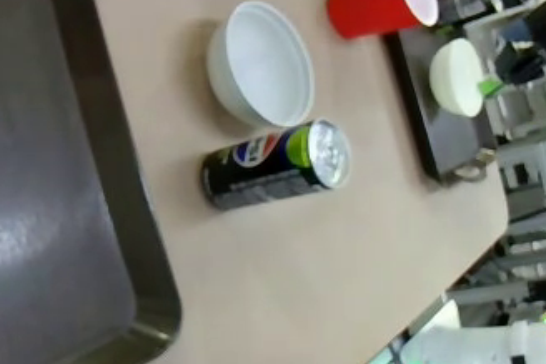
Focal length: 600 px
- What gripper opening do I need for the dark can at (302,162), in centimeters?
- About 5 centimeters, judging by the image.
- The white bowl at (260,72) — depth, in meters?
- About 0.57 meters from the camera.
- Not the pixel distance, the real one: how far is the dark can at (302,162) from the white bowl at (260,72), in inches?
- About 6 inches apart.
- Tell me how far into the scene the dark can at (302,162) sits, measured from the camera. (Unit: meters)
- Roughly 0.44 meters.
